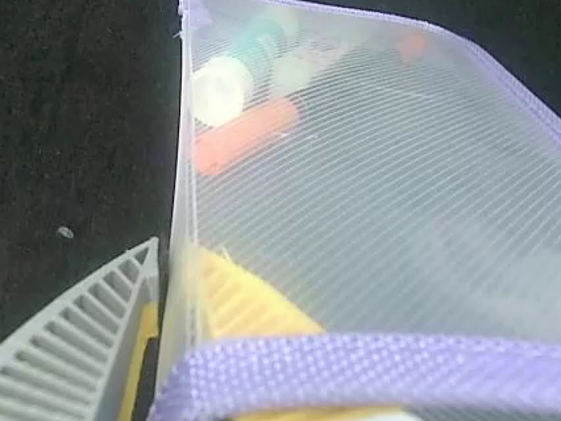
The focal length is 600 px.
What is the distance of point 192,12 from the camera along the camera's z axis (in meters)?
0.258

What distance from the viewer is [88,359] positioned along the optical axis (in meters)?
0.091

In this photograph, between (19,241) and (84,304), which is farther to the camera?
(19,241)

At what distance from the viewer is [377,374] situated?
0.085 meters

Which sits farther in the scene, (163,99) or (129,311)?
(163,99)

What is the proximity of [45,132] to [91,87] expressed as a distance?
2.8 centimetres

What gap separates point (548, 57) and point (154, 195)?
192mm

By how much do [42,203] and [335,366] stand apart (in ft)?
0.675

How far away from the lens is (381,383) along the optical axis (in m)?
0.084

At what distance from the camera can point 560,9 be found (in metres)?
0.283

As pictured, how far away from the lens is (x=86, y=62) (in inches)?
9.94

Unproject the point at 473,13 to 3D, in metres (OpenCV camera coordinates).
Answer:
(0.088, -0.091, 0.279)

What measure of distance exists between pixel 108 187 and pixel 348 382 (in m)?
0.198

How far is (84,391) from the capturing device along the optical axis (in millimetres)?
86

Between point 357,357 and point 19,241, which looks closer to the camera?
point 357,357

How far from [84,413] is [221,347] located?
0.068 feet

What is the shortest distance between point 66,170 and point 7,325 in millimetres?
73

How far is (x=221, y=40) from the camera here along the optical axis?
0.257 metres

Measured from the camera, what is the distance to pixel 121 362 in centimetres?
9.5

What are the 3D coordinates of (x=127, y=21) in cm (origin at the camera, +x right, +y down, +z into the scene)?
(-6.7, -8.3, 25.3)

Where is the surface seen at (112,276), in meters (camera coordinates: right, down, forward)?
(-0.031, 0.012, 0.110)
